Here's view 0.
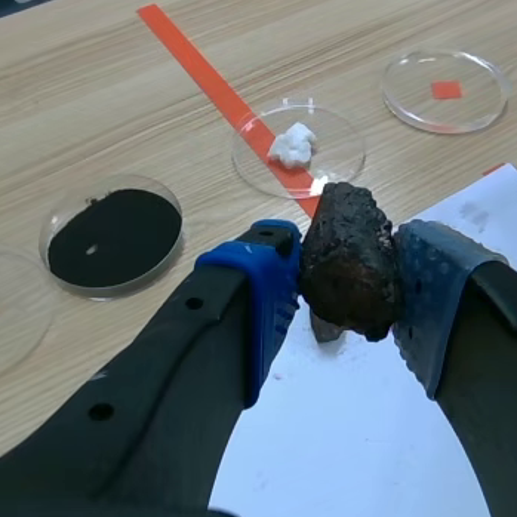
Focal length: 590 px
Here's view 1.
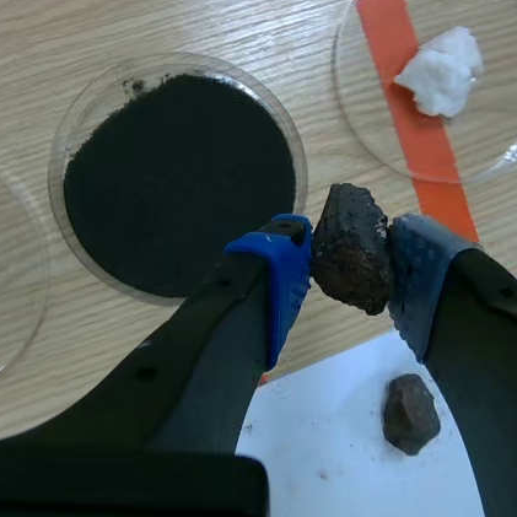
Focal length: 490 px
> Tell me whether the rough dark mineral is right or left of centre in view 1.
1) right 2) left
1)
